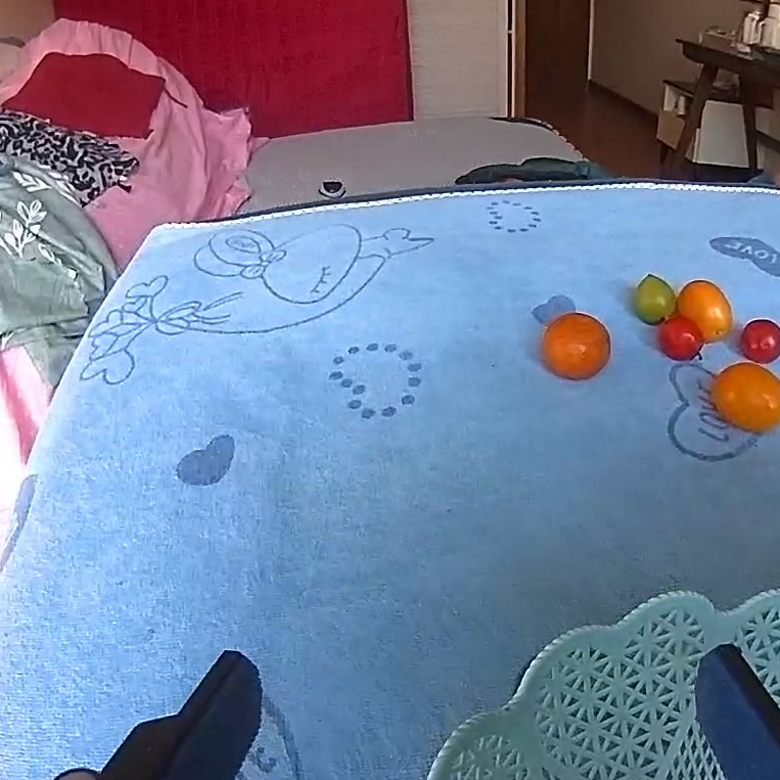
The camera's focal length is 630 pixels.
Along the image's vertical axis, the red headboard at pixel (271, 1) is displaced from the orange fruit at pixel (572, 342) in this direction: up.
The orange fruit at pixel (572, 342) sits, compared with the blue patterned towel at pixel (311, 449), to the right in the photo.
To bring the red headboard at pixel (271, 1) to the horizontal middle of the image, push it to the right.
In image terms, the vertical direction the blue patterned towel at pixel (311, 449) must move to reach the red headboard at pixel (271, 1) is up.
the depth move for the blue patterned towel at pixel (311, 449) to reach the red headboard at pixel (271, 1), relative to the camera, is farther
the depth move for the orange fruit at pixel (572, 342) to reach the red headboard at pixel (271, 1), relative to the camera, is farther
